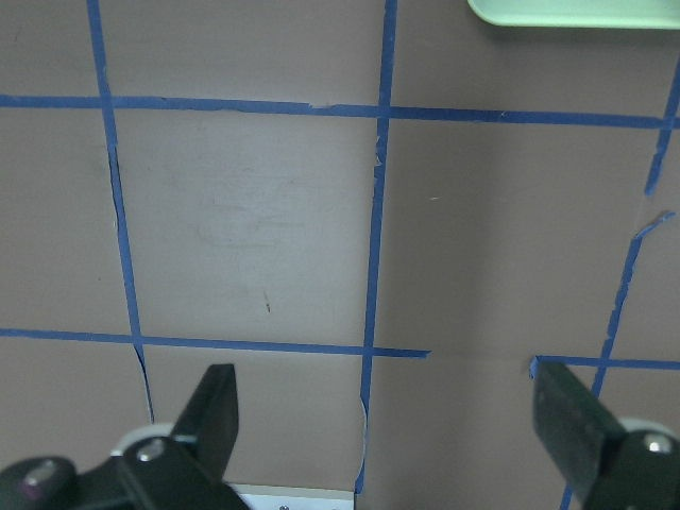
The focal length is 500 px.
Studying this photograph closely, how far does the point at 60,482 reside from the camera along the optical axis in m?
0.090

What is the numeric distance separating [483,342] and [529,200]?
15.0 centimetres

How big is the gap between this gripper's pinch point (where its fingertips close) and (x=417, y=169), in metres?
0.306

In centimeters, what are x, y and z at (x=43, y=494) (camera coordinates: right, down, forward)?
(-5.3, 4.2, 8.6)

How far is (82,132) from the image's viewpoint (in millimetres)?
436

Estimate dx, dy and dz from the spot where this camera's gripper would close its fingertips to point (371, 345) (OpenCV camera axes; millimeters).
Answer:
(12, 56, 347)

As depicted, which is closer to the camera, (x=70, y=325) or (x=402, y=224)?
(x=402, y=224)

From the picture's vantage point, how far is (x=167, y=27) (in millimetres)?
404

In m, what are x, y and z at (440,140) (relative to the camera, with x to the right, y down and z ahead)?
(0.079, -0.097, 0.430)

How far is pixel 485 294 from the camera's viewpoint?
0.481 metres

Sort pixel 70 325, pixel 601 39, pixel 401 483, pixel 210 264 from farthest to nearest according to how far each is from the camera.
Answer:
pixel 401 483, pixel 70 325, pixel 210 264, pixel 601 39

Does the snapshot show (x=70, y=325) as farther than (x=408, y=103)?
Yes

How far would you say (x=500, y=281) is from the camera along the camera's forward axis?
1.560 feet

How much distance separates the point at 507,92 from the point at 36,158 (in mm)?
418

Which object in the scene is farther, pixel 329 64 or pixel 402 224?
pixel 402 224

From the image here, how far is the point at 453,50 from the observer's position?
1.324 ft

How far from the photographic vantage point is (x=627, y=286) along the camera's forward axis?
1.552 feet

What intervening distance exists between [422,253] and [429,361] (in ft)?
0.394

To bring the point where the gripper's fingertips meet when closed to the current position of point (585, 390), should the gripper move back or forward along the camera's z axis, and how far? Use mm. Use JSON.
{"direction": "back", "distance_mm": 37}

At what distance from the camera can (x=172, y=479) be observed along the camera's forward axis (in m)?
0.089

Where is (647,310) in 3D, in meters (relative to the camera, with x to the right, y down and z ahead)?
(0.291, 0.056, 0.482)

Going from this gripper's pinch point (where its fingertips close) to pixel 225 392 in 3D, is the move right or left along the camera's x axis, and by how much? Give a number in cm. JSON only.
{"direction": "left", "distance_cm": 4.4}

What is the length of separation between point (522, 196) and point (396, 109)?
5.37 inches

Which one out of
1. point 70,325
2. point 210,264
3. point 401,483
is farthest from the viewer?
point 401,483

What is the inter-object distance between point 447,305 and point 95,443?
1.404ft

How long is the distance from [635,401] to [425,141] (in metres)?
0.355

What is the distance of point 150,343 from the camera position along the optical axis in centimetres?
51.3
